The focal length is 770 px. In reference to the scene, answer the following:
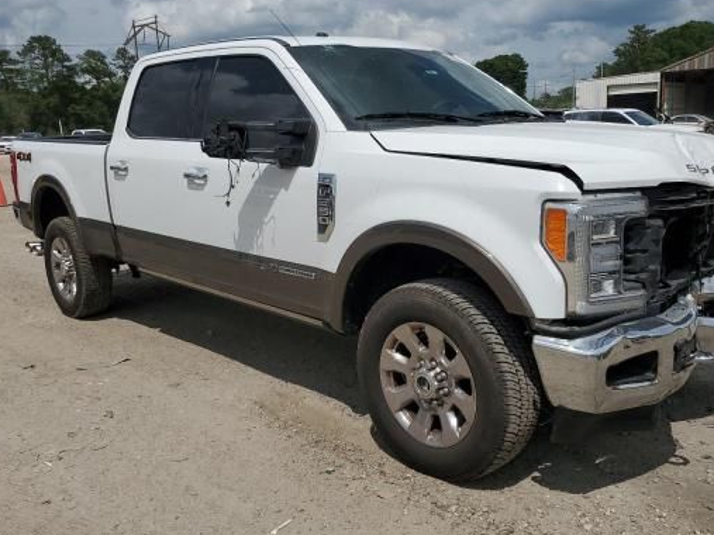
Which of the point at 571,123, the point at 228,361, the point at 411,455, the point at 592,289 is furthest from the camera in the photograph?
the point at 228,361

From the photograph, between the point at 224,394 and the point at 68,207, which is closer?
the point at 224,394

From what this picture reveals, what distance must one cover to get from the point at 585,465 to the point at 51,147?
4889mm

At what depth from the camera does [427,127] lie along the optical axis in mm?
3868

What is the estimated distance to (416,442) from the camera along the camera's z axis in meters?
3.55

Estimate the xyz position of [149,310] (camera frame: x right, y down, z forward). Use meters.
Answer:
(-1.83, 0.38, 6.79)

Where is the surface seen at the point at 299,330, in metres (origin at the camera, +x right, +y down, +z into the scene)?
(-0.45, 0.49, 5.95)

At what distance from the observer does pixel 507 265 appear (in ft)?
10.1

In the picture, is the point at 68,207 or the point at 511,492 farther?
the point at 68,207

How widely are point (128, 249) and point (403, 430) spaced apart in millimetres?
2852

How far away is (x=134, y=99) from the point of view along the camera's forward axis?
18.0 feet

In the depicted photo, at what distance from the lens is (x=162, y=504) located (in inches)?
135

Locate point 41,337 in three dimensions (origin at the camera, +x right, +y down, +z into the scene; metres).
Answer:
(-2.46, 0.54, 6.01)

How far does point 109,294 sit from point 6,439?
7.98ft

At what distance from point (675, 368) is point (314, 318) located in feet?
6.01

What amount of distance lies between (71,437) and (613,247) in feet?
9.69

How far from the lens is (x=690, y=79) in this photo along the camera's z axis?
56913 mm

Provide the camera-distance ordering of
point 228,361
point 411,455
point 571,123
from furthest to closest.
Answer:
point 228,361 > point 571,123 > point 411,455

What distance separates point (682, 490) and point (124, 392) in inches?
127

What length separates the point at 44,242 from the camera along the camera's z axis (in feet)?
21.9

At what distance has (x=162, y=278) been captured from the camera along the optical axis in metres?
5.29

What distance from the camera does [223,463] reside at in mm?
3791

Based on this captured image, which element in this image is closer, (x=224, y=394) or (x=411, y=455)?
(x=411, y=455)
